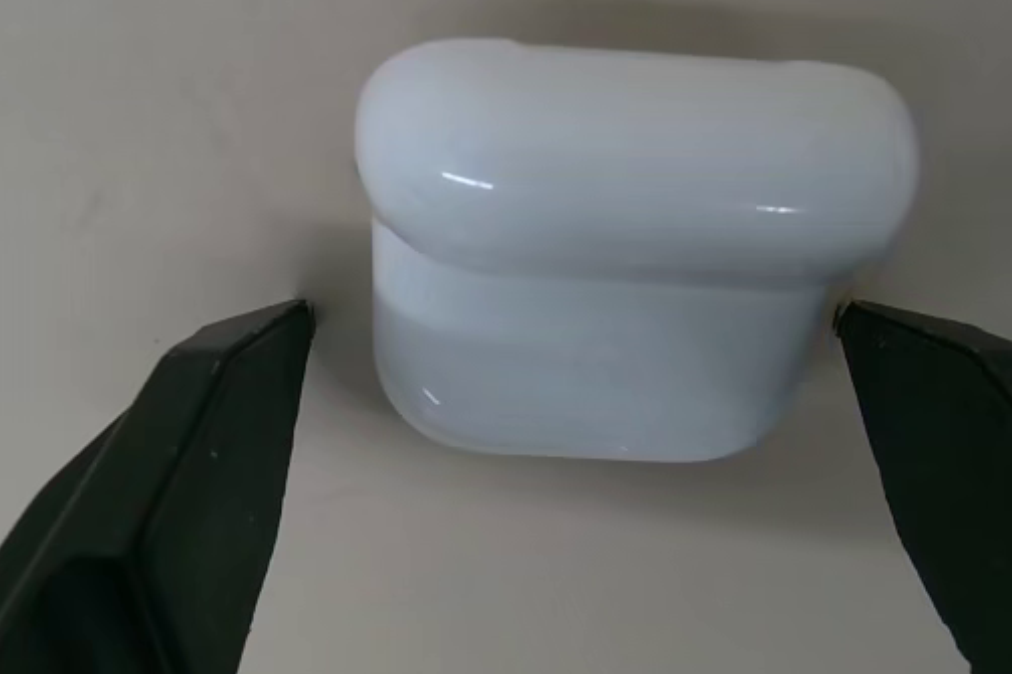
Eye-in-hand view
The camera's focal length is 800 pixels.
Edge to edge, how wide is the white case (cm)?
4.7 centimeters.
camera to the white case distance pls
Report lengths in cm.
7.4 centimeters.
